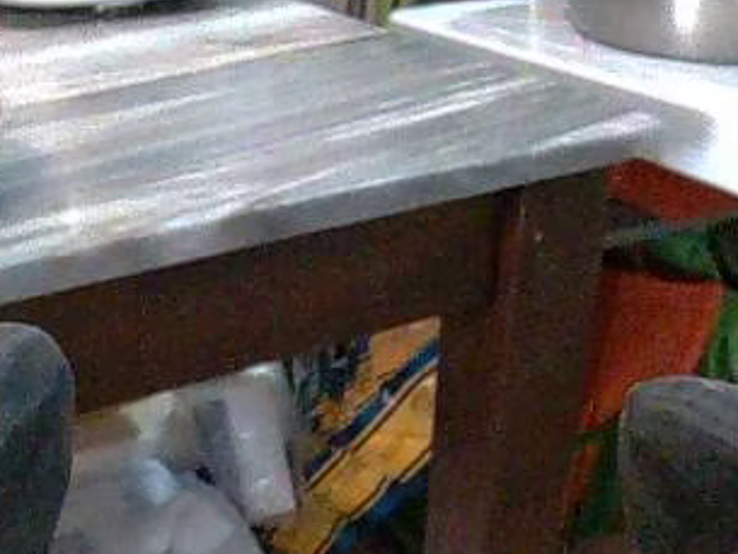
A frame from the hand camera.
Depth to the spot at [700, 25], please. Give it in centimeters.
62 cm
Need to know if the spot at [185, 255] is further from the camera than the spot at [441, 83].
Nope
What's the distance from my viewpoint to the spot at [175, 417]? Give it in centimeters.
102 cm
Please tell me the depth of the spot at [659, 475] as seen from the camera. Give it in centimeters.
10 cm
Report the depth value at the spot at [250, 499]. Give it in centimeters.
96 cm
Tell me the distance between the spot at [185, 255] and the spot at [250, 499]. Give it in centimeters.
62 cm
Give an estimate of the distance between the spot at [700, 25] and the spot at [441, 83]. Give it in centimeters.
17 cm
distance the spot at [272, 146] and the spot at [175, 417]
Give it in centimeters.
61 cm
